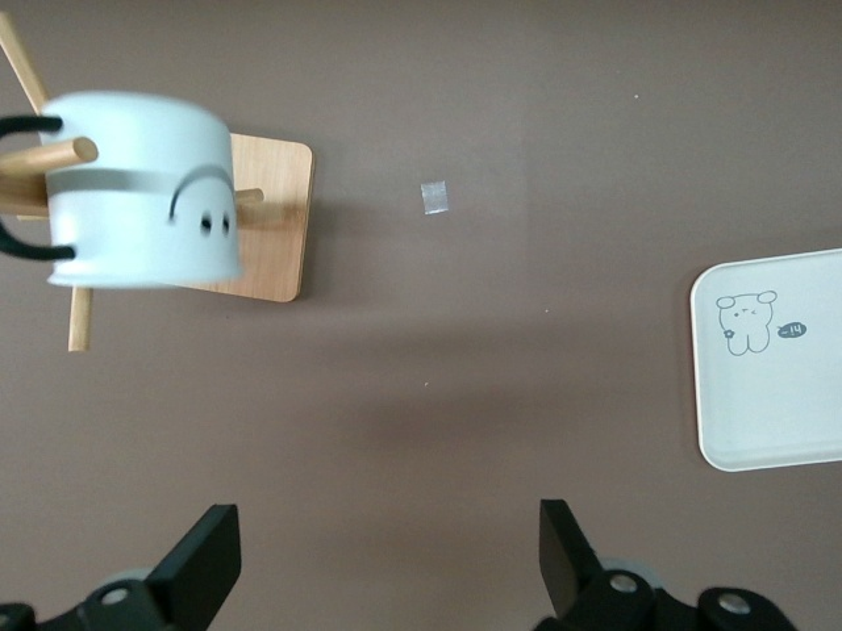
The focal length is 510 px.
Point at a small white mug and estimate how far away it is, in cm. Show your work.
Location: (141, 216)
Edge pixels: (120, 92), (120, 285)
Size in the image = 285 - 92 = 193 px
Physical size ≈ 9.0 cm
Depth = focal length * physical size / size in the image = 510 * 9.0 / 193 = 23.8 cm
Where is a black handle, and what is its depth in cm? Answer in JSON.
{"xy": [13, 246], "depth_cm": 22.9}
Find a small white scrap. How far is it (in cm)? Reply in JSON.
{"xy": [434, 191], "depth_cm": 51.0}
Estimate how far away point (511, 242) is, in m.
0.51
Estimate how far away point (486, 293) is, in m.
0.52
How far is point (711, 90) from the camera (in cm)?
48.5
